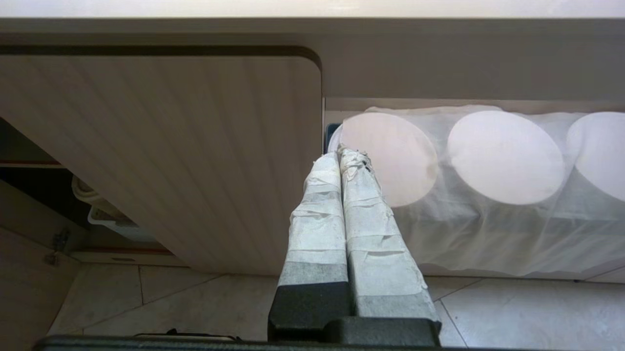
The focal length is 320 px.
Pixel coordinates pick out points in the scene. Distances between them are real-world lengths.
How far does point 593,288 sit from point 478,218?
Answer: Looks like 72.1 cm.
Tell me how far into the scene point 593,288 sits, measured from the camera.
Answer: Maybe 101.1 cm.
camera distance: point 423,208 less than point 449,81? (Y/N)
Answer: N.
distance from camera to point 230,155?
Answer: 44.2 cm from the camera.
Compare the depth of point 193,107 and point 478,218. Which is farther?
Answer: That's point 478,218.
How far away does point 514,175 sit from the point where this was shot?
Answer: Maybe 66.9 cm.
